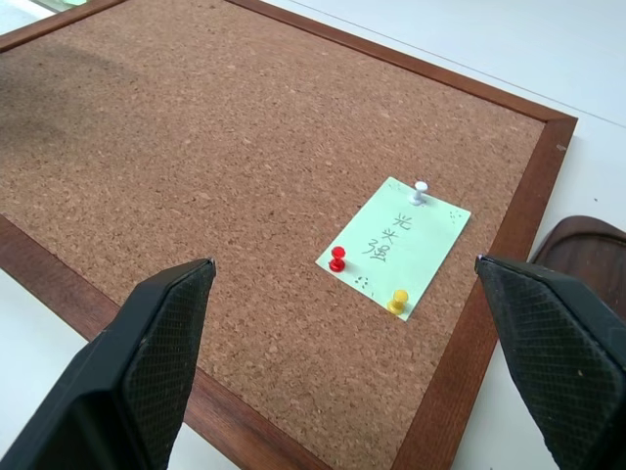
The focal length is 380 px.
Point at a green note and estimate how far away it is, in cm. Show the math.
Location: (393, 246)
Edges: (356, 214), (439, 268)
Size in pixels = sqrt((439 - 356)**2 + (268 - 214)**2) = 99 px
Physical size ~ 5.0 cm
Distance = focal length * physical size / size in pixels = 380 * 5.0 / 99 = 19.2 cm
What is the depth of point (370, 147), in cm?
24.0
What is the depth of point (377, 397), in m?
0.151
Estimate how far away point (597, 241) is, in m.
0.206
